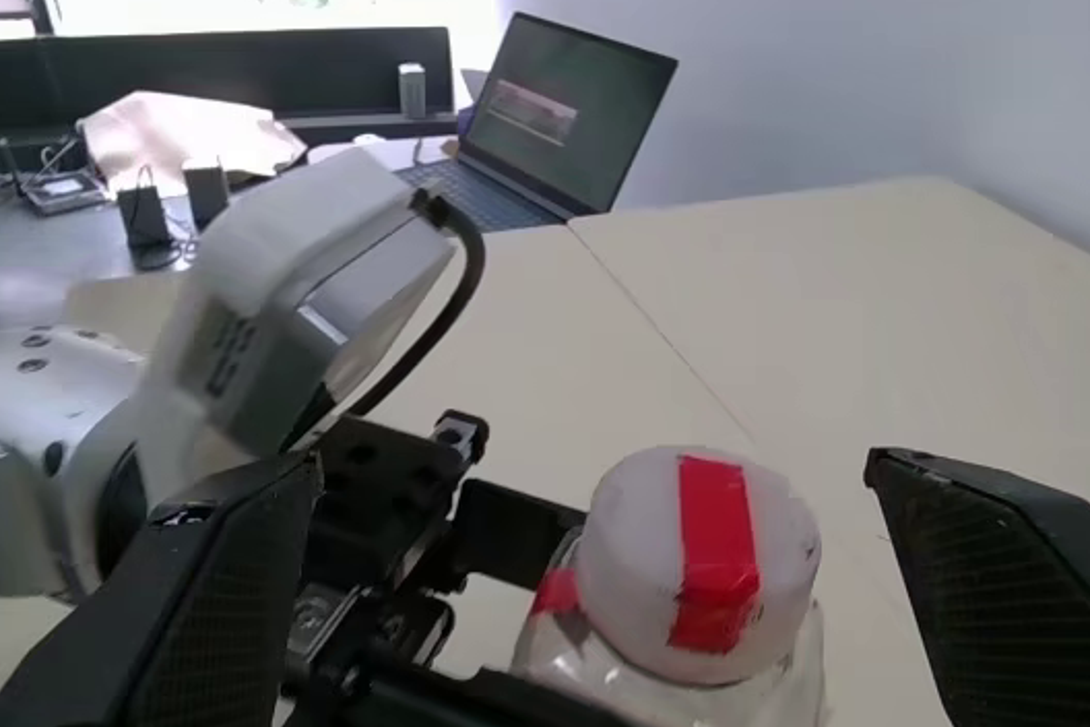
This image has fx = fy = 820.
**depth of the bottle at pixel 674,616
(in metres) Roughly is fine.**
0.12 metres

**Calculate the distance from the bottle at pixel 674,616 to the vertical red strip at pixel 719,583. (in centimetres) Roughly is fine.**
1 centimetre

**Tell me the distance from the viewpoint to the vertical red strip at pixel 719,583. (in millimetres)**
120 millimetres

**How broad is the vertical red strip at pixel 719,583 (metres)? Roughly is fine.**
0.01 metres

